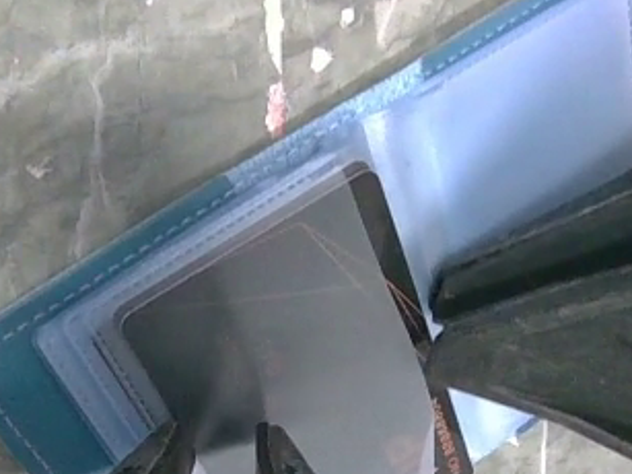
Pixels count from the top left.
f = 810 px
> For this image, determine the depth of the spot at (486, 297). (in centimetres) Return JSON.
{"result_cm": 17.1}
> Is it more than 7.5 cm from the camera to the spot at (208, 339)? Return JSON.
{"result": true}
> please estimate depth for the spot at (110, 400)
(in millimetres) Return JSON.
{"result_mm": 140}
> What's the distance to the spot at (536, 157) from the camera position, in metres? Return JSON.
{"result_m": 0.172}
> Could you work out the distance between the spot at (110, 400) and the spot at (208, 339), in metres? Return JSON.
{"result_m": 0.021}
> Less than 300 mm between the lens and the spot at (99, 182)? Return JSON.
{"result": true}
